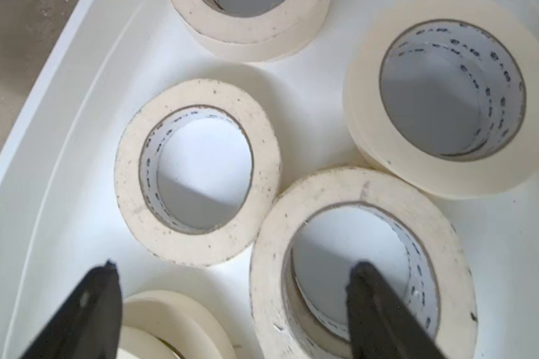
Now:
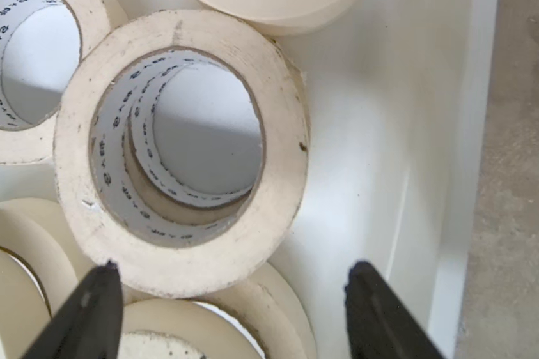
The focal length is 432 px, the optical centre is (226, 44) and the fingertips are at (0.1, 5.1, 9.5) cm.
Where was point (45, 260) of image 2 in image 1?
out of view
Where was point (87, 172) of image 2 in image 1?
[279, 298]
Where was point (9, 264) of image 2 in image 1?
out of view
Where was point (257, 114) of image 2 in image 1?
[431, 276]
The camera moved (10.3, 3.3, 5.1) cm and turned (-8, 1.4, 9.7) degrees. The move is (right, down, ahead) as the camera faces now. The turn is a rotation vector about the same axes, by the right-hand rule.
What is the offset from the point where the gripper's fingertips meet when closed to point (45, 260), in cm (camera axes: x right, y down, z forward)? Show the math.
In image 1: out of view, so can't triangulate
Depth by eye ≈ 22.9 cm
Right of the camera ≈ -9.7 cm
Down from the camera ≈ 10.8 cm
From the fingertips = (right, down, depth) - fingertips = (-9.7, 10.8, 22.9) - (0.1, 5.1, 9.5) = (-9.8, 5.7, 13.4) cm
Between the fingers? no
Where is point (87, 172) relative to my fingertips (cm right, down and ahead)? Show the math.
In image 1: (279, 298)
Lens distortion: small
With the camera's turn undone = (279, 298) rotated by (8, -1.4, -9.7) degrees = (299, 212)
Disparity in x = 299 - 87 = 212 px
Pixels from centre = 299 - 226 = 73 px
Depth = (focal length × move right - pixels from centre × move ahead) / disparity = (432 × 10.3 - 73 × 5.1) / 212 = (4449.6 - 372.3) / 212 = 4077.3 / 212 = 19.2 cm
Right of the camera ≈ -6.2 cm
Down from the camera ≈ 5.3 cm
From the fingertips = (right, down, depth) - fingertips = (-6.2, 5.3, 19.2) - (0.1, 5.1, 9.5) = (-6.3, 0.2, 9.7) cm
Between the fingers? no
